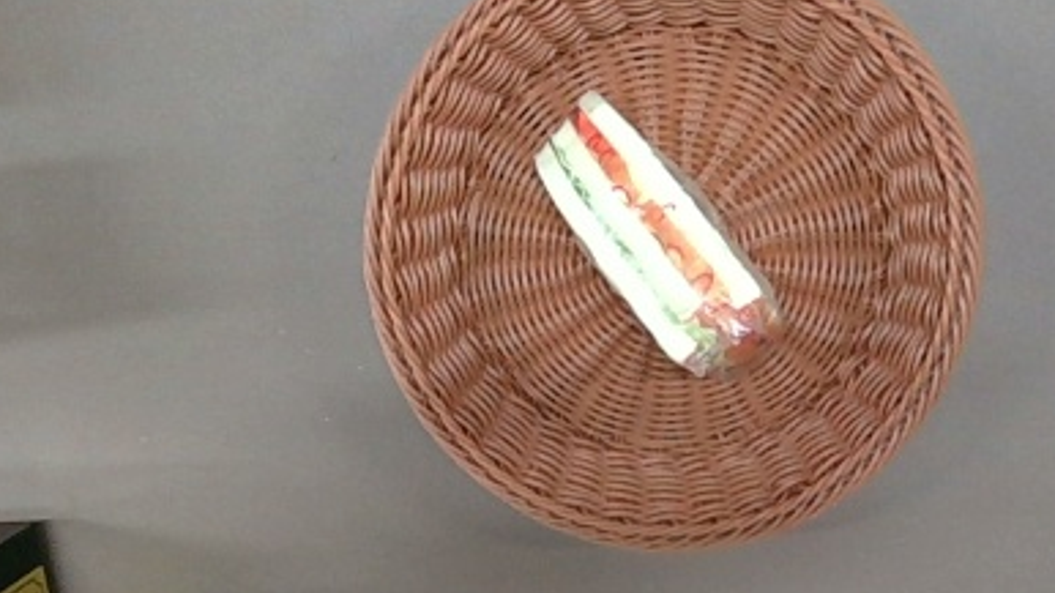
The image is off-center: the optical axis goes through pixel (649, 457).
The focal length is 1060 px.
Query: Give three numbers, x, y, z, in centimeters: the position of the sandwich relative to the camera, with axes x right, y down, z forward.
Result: 0.0, -9.6, 46.1
